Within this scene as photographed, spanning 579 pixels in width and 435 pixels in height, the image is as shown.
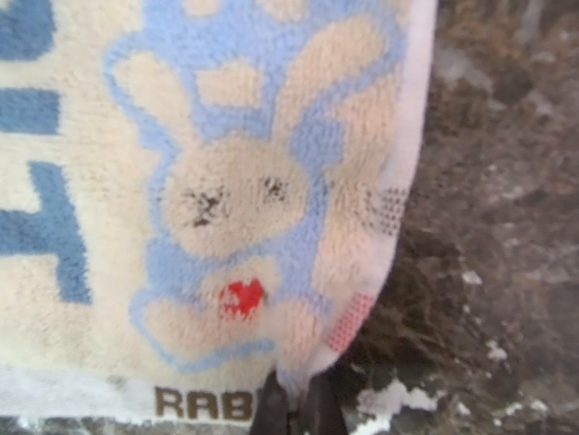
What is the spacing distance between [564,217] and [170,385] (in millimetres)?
102

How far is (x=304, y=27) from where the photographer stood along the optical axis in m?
0.07

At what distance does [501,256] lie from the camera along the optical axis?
85 millimetres

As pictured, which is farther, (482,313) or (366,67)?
(482,313)

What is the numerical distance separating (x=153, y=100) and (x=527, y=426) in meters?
0.12

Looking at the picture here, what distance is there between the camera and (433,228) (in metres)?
0.08

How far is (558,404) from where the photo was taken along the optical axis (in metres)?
0.10

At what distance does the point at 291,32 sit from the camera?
6.6cm

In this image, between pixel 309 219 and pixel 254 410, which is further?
pixel 254 410

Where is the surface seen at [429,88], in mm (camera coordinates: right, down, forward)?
(29, -25, 74)

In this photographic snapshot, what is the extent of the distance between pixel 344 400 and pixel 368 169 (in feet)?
0.20

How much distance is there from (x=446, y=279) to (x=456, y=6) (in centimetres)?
5.7

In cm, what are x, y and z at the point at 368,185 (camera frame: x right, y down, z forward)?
(1.7, -0.7, 7.7)

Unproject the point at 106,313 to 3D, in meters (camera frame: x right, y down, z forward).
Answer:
(-0.044, 0.021, 0.091)

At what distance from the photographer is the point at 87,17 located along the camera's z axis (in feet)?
0.22

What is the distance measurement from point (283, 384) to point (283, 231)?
3.5 centimetres

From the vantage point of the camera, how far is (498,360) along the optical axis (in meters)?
0.10

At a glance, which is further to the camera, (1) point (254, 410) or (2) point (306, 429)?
(1) point (254, 410)

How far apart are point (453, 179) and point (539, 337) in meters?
0.04

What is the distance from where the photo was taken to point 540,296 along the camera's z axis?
0.09 metres

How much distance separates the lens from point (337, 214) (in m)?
0.08
